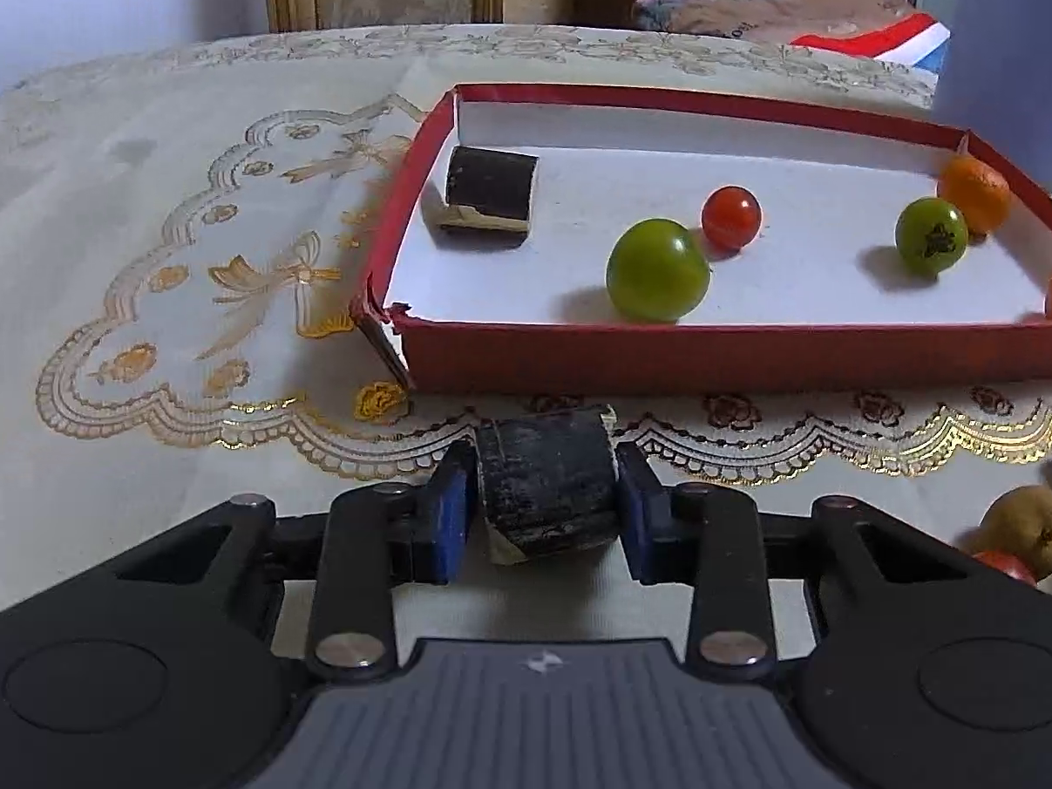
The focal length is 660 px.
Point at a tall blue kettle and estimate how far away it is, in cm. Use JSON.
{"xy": [1045, 57], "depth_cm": 33.6}
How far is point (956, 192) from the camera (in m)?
0.287
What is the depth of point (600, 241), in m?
0.271
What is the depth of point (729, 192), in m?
0.262
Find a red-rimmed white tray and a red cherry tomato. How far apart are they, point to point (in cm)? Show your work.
Red-rimmed white tray: at (817, 305), depth: about 24.0 cm
Red cherry tomato: at (730, 219), depth: about 25.7 cm
Difference across the image: about 4.7 cm
Depth difference = 25.7 - 24.0 = 1.7 cm
Distance = sqrt(difference across the image^2 + depth difference^2) = sqrt(4.7^2 + 1.7^2) = 5.0 cm
